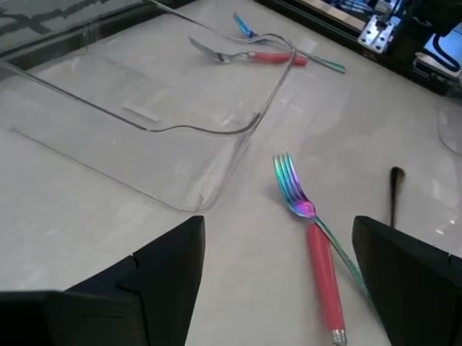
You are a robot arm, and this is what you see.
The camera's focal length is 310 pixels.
Q1. What planar nudge makes the fingers point straight at the red handle at [318, 239]?
(1) 2.1 inches to the left; 4.1 inches down
(2) 2.1 inches to the right; 4.1 inches down
(3) 2.1 inches to the left; 4.1 inches up
(4) 2.1 inches to the right; 4.1 inches up
A1. 2

Q2. Is the gripper's aim off the teal fork at [302, 207] by no more than 2 inches?
(1) Yes
(2) No
A2. 2

Q3. the depth at the teal fork at [302, 207]?
(1) 2.8 inches
(2) 12.7 inches
(3) 6.0 inches
(4) 1.3 inches
A3. 2

Q4. tcp to the red handle at [318, 239] along the approach axis, how far
(1) 13.0 inches
(2) 3.3 inches
(3) 25.6 inches
(4) 6.6 inches
A4. 4

